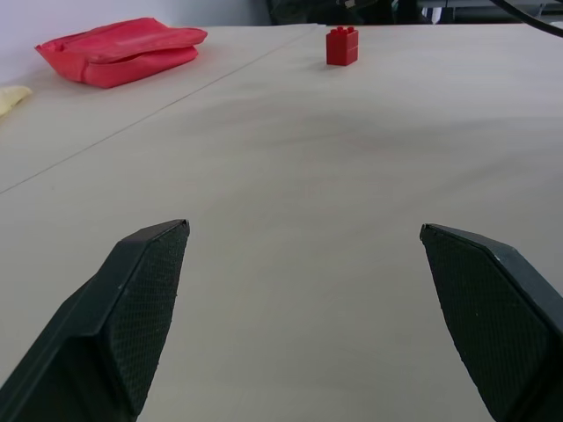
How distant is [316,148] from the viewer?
0.30 metres

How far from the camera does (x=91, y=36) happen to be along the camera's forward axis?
57.1 centimetres

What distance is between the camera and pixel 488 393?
2.75 inches

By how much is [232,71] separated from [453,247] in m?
0.53

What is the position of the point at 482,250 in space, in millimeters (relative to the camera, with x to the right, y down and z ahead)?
(44, 8, 75)

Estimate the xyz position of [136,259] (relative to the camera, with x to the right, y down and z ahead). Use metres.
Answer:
(-0.029, 0.010, 0.070)

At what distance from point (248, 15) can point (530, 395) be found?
107.5cm

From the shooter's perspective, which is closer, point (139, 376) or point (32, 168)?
point (139, 376)

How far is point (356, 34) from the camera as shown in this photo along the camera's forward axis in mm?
500

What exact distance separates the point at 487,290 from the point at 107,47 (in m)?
0.63

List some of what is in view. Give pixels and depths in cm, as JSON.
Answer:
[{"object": "red cube", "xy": [341, 47], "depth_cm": 48.7}]

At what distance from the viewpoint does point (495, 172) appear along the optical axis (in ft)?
0.79

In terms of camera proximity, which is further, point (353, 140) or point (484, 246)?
point (353, 140)

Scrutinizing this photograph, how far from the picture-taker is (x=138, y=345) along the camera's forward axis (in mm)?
67

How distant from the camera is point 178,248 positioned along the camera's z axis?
9.3 centimetres

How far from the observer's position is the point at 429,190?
0.756 feet

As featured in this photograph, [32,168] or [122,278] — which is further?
[32,168]
